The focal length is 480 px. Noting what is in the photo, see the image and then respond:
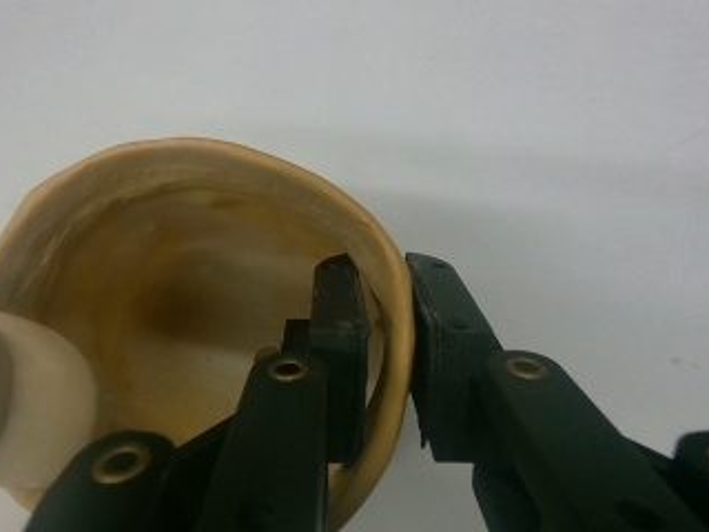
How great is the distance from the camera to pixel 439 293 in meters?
0.090

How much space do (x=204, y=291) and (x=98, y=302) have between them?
2.9 centimetres

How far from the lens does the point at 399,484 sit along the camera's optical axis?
15.0 centimetres

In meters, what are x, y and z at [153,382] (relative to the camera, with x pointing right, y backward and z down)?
(-0.061, -0.143, 0.035)

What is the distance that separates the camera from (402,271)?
0.092 meters

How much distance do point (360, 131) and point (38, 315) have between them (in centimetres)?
13.1

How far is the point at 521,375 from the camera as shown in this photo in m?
0.072

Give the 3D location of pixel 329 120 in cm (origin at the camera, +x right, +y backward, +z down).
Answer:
(-1.1, -19.7, -5.9)

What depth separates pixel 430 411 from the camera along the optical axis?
0.259 feet

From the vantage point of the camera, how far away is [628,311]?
16.0cm

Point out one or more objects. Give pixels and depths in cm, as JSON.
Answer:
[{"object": "tan cup", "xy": [202, 275], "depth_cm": 14.2}]

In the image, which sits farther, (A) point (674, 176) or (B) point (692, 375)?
(A) point (674, 176)

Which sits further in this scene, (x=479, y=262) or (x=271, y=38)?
(x=271, y=38)

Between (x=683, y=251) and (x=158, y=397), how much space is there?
17.6cm

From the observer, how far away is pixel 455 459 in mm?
79

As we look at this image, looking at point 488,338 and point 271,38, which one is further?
point 271,38

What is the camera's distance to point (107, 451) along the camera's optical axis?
0.058 metres

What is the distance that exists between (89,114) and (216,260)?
12.9cm
